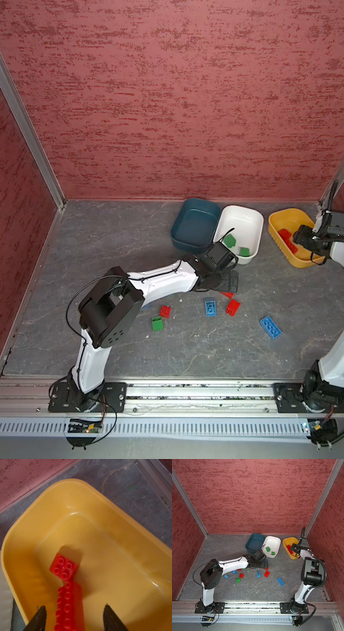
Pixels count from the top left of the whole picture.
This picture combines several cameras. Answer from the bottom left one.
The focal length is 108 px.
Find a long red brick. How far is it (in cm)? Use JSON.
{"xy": [69, 611], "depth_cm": 12.2}
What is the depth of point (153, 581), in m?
0.145
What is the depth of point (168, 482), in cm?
21.8
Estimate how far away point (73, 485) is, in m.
0.153
